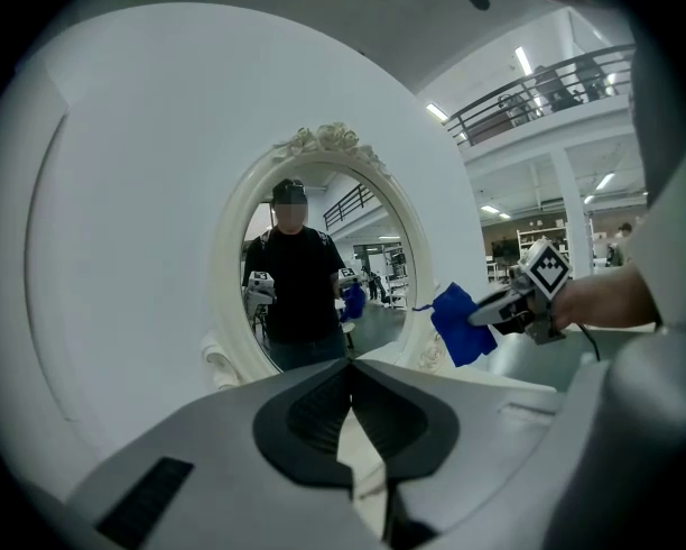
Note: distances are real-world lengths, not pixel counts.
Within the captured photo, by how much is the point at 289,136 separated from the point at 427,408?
17.26 inches

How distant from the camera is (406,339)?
1.558 feet

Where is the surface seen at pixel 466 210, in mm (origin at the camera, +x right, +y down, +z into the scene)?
(667, -350, 758)

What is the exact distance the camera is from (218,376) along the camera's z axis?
0.235 meters

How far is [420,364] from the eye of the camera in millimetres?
469

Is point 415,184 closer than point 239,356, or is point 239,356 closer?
point 239,356

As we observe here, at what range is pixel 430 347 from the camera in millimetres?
488

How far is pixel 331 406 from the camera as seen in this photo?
8.2 centimetres

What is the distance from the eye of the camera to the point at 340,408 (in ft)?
0.301

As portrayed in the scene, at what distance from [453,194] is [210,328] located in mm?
1003

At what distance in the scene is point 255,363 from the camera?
0.818 feet

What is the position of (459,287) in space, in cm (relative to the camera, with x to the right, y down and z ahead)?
(21.0, 2.3, 27.0)

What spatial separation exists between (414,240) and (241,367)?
521mm

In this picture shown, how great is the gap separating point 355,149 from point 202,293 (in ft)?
1.492

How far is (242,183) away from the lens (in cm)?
25.1

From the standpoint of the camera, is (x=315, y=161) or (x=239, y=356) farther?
(x=315, y=161)

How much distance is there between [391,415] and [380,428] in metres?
0.018

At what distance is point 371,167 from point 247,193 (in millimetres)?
308

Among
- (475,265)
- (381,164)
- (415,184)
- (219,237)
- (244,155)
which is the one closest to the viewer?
(219,237)

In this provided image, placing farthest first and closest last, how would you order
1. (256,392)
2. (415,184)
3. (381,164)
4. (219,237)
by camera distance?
(415,184)
(381,164)
(219,237)
(256,392)

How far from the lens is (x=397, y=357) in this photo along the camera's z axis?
0.457 metres

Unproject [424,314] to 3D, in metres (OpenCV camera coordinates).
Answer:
(0.251, 0.123, 0.484)

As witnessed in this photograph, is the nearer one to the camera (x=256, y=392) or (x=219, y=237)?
(x=256, y=392)
